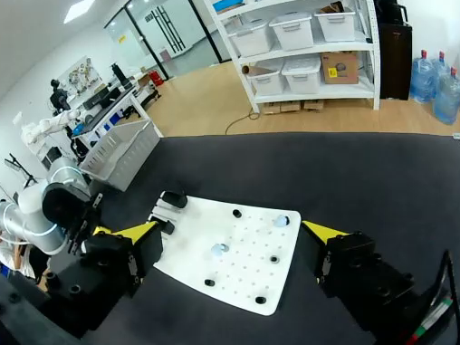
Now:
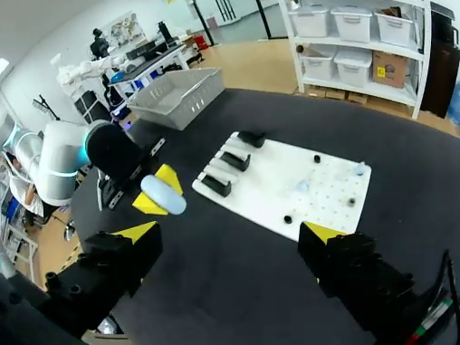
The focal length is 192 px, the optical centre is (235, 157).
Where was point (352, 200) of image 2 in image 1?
[275, 257]
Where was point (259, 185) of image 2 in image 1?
[184, 248]
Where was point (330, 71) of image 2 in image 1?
[280, 84]
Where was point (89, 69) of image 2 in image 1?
[48, 126]
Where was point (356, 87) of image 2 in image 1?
[309, 94]
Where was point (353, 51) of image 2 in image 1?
[300, 58]
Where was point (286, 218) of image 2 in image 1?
[206, 282]
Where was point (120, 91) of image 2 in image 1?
[85, 142]
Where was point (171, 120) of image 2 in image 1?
[112, 184]
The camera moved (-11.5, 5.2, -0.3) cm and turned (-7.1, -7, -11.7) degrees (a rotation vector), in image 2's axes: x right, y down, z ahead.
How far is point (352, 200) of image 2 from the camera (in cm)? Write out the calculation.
Same point in image 1: (275, 257)
Lens distortion: too large to triangulate
Estimated depth ~ 23.6 cm
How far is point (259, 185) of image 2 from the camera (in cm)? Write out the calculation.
Same point in image 1: (184, 248)
Lens distortion: too large to triangulate
Estimated depth ~ 32.2 cm
